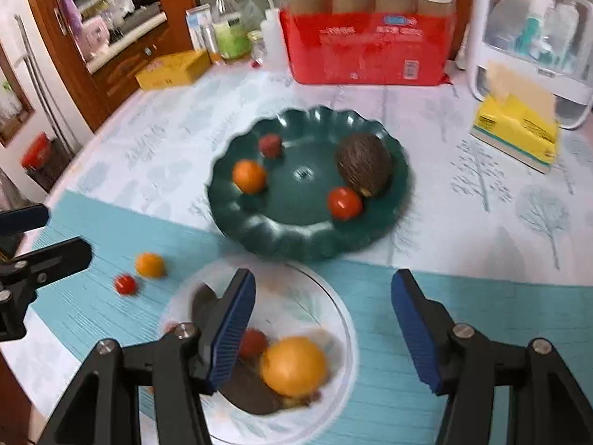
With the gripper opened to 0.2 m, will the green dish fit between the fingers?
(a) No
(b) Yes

(a)

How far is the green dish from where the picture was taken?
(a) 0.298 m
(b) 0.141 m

(a)

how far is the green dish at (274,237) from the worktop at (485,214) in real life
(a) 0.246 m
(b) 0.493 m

(a)

